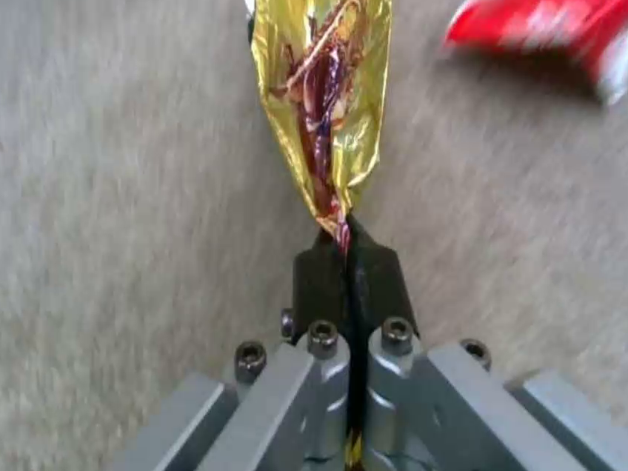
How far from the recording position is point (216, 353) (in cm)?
13.6

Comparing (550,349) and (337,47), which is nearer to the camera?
(337,47)

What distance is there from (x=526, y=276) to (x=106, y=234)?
184 mm

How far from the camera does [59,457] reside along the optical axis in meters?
0.117

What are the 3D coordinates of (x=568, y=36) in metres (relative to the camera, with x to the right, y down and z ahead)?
(0.120, -0.070, 0.173)

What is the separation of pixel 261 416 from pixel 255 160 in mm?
112

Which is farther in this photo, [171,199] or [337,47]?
[171,199]

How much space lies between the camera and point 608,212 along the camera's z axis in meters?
0.184

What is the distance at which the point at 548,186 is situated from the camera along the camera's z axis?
18.4 centimetres

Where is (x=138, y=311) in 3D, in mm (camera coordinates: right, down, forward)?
(-69, 22, 137)

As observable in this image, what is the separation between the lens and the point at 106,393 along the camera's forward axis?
0.126 meters

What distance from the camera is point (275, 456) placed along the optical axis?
0.066 metres

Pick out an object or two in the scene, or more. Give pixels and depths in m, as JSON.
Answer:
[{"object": "yellow wrapper", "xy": [325, 87], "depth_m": 0.125}]

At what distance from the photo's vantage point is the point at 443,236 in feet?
0.546

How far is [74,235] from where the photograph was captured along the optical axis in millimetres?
143

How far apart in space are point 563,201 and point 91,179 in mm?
224

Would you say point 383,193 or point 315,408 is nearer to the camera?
point 315,408

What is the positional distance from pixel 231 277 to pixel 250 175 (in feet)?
0.124
